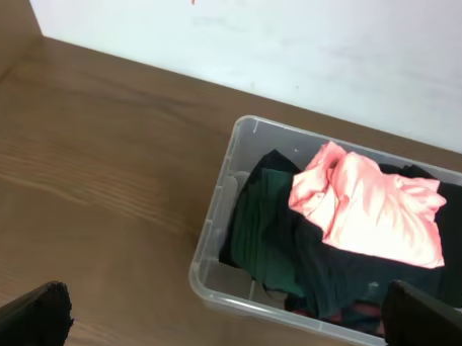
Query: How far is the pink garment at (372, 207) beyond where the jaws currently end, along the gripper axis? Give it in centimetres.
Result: 26.1 centimetres or so.
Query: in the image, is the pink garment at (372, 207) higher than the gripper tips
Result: Yes.
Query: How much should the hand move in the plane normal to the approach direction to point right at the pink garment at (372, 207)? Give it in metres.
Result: Move the gripper 0.179 metres to the right and 0.123 metres down.
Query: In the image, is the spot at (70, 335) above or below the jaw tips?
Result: In the image, the spot at (70, 335) is below the jaw tips.
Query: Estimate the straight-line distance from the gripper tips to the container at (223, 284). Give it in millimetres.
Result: It measures 419 millimetres.
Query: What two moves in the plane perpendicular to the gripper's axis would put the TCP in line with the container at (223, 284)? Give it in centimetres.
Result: The sideways and vertical offset from the gripper's axis to the container at (223, 284) is 0.6 centimetres to the right and 28.5 centimetres down.
